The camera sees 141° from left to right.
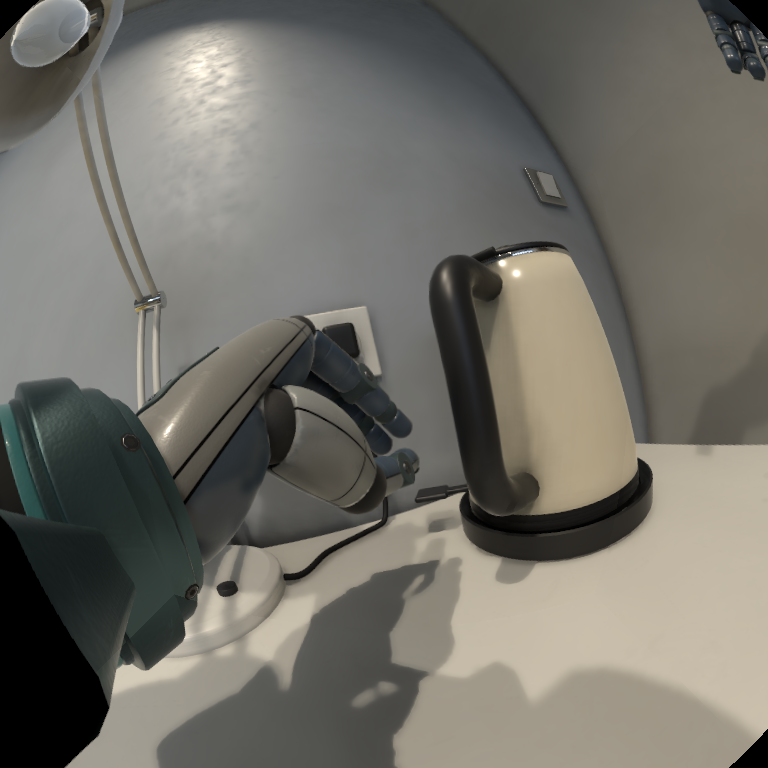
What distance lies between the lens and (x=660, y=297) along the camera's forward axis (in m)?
0.412

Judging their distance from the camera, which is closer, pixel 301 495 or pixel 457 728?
pixel 457 728

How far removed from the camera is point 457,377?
0.147m

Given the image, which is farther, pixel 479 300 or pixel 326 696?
pixel 479 300

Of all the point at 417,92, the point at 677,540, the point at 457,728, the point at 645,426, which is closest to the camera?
the point at 457,728

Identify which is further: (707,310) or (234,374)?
(707,310)

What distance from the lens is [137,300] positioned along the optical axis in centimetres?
23.0

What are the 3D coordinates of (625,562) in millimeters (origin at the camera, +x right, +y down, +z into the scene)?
(147, 109, 127)

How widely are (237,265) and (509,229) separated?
41.1 centimetres

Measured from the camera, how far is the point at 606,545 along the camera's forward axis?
0.149m

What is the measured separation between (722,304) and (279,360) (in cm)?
64.6

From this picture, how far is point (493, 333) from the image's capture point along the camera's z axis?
0.661ft

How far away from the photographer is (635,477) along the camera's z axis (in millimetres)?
173

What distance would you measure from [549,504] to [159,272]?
1.528ft

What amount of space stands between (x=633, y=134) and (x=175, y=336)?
0.845 m

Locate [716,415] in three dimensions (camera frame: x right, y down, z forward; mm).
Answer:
(601, 57, 327)

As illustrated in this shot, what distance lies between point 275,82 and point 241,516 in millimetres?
695

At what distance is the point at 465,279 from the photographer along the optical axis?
0.501 feet

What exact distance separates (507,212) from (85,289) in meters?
0.657

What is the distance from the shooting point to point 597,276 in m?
0.486

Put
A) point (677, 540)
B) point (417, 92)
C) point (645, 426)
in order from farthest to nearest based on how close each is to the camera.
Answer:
1. point (645, 426)
2. point (417, 92)
3. point (677, 540)

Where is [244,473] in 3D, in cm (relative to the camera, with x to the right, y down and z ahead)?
(-3.1, 2.0, 6.2)

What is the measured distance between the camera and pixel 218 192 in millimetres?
328
